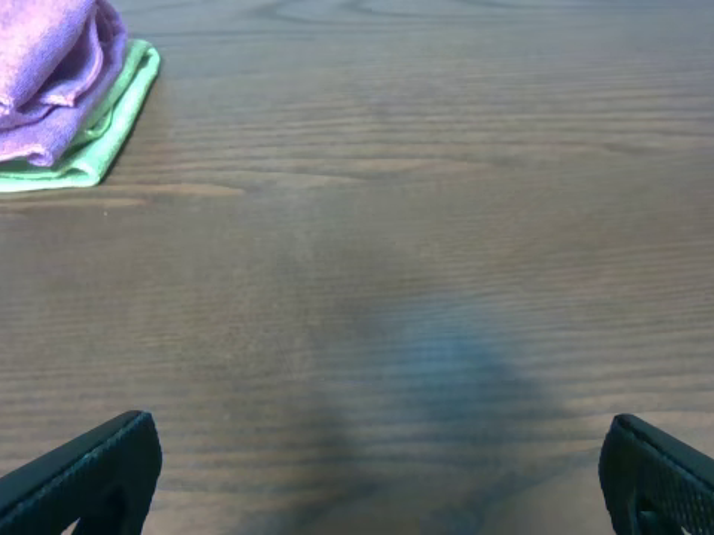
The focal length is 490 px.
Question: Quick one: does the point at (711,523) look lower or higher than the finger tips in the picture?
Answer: The point at (711,523) is lower in the picture.

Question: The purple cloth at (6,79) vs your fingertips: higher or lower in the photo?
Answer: The purple cloth at (6,79) is higher in the photo.

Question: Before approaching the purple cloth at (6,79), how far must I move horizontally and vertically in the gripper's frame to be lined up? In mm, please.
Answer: You'd move 199 millimeters left and 50 millimeters up.

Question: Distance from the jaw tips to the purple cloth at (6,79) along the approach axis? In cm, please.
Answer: Estimated 20.5 centimeters.

